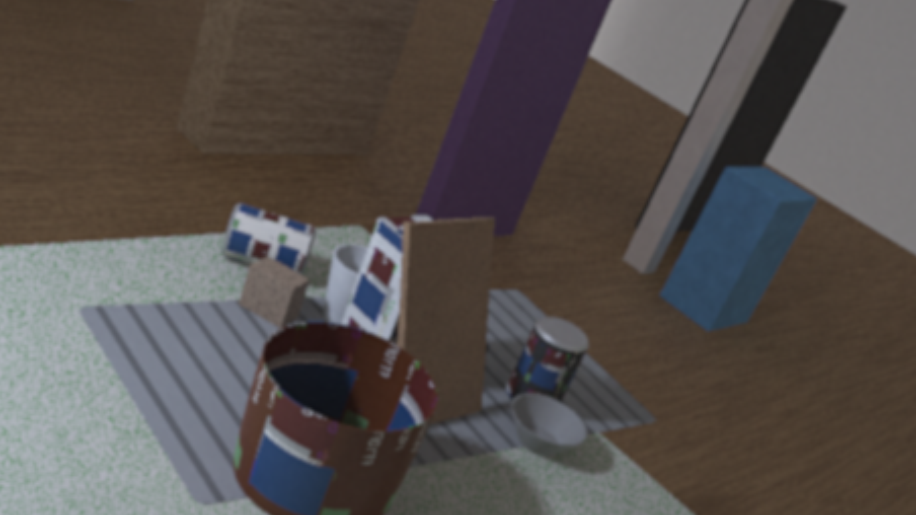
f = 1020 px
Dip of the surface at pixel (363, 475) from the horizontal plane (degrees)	89
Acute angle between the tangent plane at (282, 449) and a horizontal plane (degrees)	89
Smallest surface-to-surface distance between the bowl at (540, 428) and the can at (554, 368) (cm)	0.9
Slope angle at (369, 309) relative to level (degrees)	90
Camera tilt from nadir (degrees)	66
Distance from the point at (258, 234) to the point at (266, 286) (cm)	10.8
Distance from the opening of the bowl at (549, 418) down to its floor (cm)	3.3
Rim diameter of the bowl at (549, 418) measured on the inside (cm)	9.5
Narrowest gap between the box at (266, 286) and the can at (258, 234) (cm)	4.8
